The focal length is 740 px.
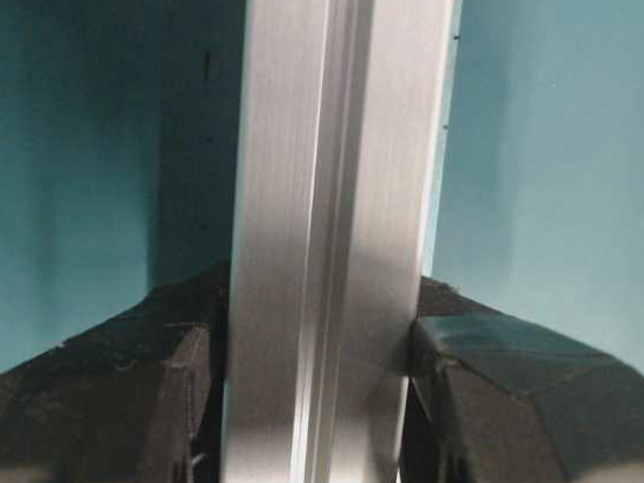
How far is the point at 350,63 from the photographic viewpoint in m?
0.108

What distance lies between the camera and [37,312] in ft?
0.524

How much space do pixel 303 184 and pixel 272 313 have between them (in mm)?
20

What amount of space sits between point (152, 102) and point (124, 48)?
12 millimetres

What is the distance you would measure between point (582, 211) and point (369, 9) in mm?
81

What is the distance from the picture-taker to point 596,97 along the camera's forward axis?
0.156 meters

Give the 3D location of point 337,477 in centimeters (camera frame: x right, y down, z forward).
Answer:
(0.3, 3.8, 11.9)

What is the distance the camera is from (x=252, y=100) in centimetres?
10.7

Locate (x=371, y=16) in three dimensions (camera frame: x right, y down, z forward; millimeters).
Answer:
(7, -32, 105)

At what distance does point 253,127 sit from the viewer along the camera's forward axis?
0.107m

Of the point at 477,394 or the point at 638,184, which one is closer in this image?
the point at 477,394

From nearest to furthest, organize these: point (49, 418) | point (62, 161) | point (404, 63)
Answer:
point (49, 418) < point (404, 63) < point (62, 161)

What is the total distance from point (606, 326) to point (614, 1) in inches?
2.79

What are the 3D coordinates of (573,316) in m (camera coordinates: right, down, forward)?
(0.057, 0.017, 0.169)

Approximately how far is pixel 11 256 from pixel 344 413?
83mm

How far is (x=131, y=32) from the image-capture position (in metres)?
0.147

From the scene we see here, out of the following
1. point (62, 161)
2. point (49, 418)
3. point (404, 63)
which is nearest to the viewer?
point (49, 418)

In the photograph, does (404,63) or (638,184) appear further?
(638,184)

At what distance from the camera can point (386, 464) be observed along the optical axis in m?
0.119

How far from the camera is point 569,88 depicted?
15.5 cm

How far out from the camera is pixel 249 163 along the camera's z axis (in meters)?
0.109
